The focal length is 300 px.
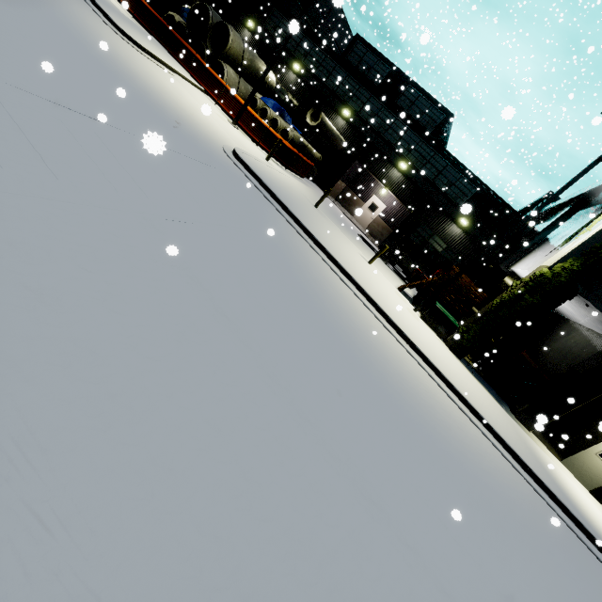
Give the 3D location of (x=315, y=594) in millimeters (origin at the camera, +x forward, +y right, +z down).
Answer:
(2631, 127, 2561)

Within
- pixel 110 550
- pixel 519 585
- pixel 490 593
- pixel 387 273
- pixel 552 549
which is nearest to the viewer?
pixel 110 550

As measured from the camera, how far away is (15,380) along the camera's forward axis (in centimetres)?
223

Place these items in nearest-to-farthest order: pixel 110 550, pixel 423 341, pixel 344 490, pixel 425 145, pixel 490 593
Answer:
1. pixel 110 550
2. pixel 344 490
3. pixel 490 593
4. pixel 423 341
5. pixel 425 145

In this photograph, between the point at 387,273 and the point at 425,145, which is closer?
the point at 387,273

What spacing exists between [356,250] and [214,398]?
41.2 ft

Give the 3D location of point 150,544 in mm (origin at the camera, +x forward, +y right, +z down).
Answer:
(2111, -1059, 1706)

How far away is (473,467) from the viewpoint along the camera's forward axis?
22.7ft

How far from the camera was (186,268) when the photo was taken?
4.69 meters

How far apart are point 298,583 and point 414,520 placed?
7.67 ft

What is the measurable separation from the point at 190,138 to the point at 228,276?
6949 mm

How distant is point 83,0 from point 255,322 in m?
18.6

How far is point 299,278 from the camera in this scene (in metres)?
7.68

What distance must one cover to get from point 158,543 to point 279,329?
135 inches

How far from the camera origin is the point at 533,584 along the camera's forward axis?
5.16 meters

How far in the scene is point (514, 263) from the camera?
19.8 meters

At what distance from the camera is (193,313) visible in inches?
159

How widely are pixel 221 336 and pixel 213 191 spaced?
16.8 feet

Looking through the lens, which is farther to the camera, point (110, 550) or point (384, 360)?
point (384, 360)

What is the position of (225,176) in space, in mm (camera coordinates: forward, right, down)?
(9500, -2390, -3934)

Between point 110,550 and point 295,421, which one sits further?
point 295,421

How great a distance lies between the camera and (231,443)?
309 centimetres

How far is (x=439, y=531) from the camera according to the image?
4402 mm
